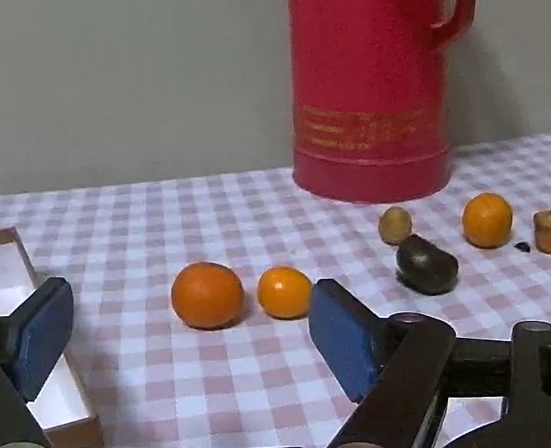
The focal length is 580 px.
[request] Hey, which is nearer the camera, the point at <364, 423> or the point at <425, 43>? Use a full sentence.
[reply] In this photo, of the point at <364, 423> and the point at <425, 43>, the one closer to the camera is the point at <364, 423>.
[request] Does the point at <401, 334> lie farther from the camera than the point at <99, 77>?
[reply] Nope
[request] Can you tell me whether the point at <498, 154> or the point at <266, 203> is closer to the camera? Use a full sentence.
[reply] Depth-wise, of the point at <498, 154> and the point at <266, 203>, the nearer is the point at <266, 203>.
